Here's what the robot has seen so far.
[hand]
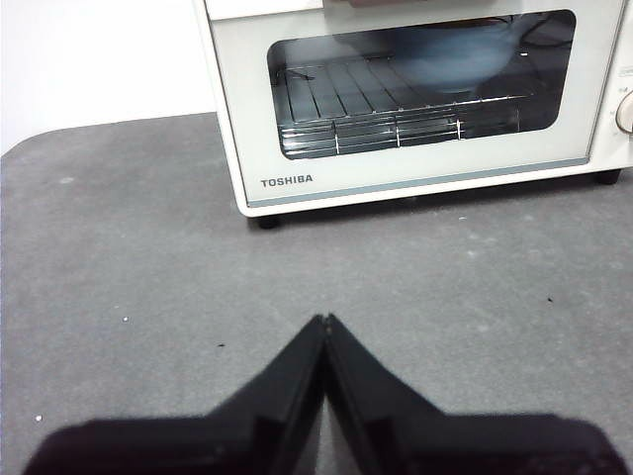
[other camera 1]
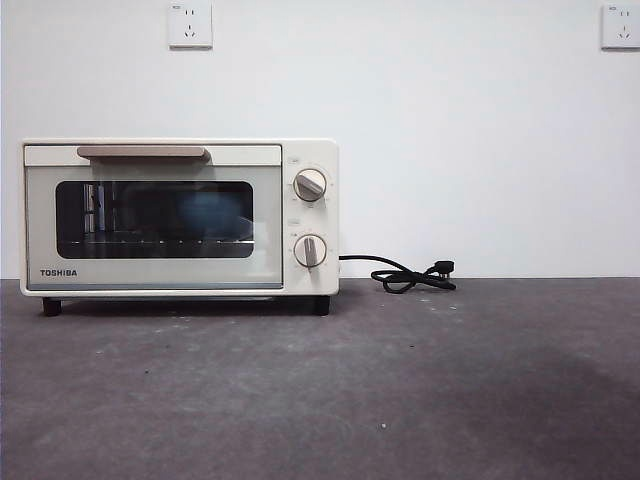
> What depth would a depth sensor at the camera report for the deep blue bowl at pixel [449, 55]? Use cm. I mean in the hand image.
The camera is 32.5 centimeters from the deep blue bowl at pixel [449, 55].
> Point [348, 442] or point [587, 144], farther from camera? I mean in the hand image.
point [587, 144]
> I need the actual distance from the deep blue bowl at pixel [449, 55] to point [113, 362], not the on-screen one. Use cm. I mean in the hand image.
I'd say 30.8 centimeters.
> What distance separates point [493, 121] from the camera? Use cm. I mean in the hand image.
Somewhere near 35.5 centimeters.
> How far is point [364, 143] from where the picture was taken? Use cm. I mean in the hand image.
Estimated at 35.4 centimeters.
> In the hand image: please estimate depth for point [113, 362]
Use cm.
Maybe 28.1 centimeters.
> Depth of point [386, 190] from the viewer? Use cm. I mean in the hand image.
That's 37.3 centimeters.
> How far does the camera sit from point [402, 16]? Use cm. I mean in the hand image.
30.6 centimeters.
